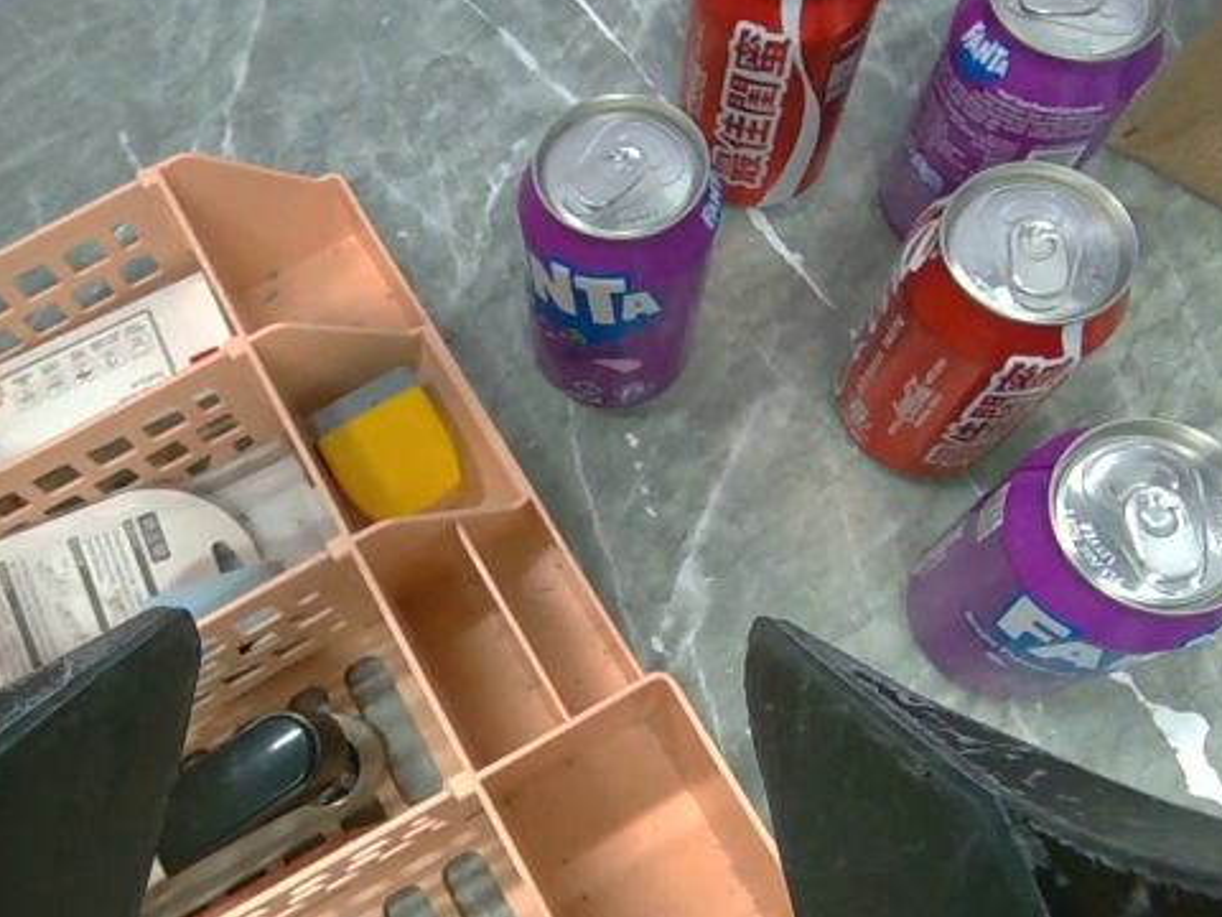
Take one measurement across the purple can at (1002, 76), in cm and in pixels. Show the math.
Actual span: about 6.2 cm
Endpoints: (947, 36), (1097, 147)
Apparent span = sqrt((1097 - 947)^2 + (147 - 36)^2) = 187 px
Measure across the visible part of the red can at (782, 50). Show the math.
Actual span: about 5.9 cm
Endpoints: (688, 40), (858, 58)
Apparent span = sqrt((858 - 688)^2 + (58 - 40)^2) = 171 px
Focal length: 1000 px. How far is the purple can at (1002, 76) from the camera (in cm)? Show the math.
Distance from the camera = focal length * actual span / apparent span = 1000 * 6.2 / 187 = 33.2 cm
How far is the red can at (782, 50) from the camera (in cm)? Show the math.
Distance from the camera = focal length * actual span / apparent span = 1000 * 5.9 / 171 = 34.5 cm
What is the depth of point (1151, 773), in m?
0.341
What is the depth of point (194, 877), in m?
0.318
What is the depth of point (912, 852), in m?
0.093
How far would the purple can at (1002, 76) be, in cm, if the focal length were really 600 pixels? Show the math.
Distance from the camera = focal length * actual span / apparent span = 600 * 6.2 / 187 = 19.9 cm
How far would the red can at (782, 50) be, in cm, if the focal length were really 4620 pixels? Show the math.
Distance from the camera = focal length * actual span / apparent span = 4620 * 5.9 / 171 = 159.4 cm
